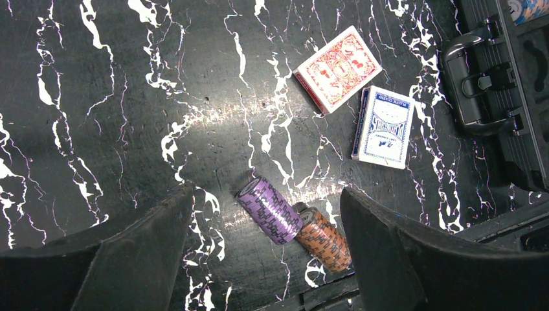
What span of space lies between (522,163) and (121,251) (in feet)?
1.605

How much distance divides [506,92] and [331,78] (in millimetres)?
241

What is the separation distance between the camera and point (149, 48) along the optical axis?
0.291m

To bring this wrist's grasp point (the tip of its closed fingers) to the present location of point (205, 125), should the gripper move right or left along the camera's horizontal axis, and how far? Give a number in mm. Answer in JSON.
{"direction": "left", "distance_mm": 67}

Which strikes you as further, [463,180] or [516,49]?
[463,180]

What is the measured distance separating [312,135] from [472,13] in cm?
27.9

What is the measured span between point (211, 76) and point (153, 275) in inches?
9.70

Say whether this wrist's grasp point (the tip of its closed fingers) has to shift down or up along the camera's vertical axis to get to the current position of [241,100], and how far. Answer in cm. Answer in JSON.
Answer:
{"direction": "up", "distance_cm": 8.2}

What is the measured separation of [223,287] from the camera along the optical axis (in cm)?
31.2

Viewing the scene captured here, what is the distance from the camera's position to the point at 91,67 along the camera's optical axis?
0.278 metres

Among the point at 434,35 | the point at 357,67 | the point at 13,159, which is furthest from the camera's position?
the point at 434,35

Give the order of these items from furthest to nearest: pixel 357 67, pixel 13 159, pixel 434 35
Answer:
1. pixel 434 35
2. pixel 357 67
3. pixel 13 159

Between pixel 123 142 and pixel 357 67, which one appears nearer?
pixel 123 142

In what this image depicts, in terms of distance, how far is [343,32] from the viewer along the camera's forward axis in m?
0.327

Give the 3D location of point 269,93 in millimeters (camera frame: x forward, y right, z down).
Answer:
(324, 0, -75)

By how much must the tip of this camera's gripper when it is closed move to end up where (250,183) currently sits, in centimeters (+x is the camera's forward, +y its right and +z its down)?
(14.3, -1.8, 0.9)

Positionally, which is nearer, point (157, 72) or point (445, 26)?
point (157, 72)

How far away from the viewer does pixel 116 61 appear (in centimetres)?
28.3

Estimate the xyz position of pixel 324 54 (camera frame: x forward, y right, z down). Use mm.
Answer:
(321, 63, -119)

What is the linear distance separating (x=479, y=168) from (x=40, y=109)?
54.8 centimetres

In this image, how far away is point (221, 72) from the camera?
12.21 inches

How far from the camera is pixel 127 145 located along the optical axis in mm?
287

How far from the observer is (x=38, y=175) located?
0.267 m

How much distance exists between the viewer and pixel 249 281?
319mm

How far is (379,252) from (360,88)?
0.273 meters

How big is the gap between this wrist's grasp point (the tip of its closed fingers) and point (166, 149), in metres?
0.183

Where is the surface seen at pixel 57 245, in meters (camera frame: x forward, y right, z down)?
(0.072, -0.055, 0.022)
